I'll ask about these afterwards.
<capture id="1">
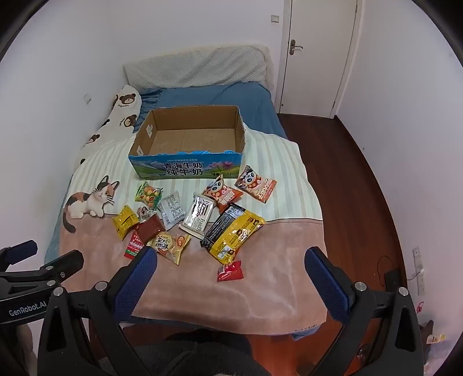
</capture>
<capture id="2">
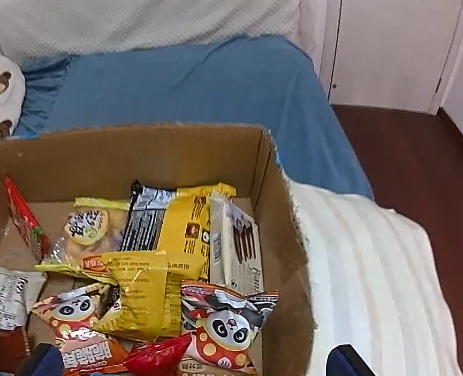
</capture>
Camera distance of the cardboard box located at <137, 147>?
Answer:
34.0 cm
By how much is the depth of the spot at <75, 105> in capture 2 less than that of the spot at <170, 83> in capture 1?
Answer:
41.3 cm
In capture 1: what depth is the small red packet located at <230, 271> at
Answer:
43.1 cm
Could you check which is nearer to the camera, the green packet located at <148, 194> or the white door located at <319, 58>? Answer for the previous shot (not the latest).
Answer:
The green packet
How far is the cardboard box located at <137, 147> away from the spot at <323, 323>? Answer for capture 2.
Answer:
25.9 cm
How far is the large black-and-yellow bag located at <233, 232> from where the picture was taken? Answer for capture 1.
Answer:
49.0 cm
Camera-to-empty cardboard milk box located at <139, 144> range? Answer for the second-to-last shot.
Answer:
55.4 cm
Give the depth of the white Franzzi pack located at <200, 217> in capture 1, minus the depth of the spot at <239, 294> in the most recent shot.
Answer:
28.0 cm
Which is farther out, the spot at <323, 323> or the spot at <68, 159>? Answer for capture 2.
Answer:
The spot at <68, 159>
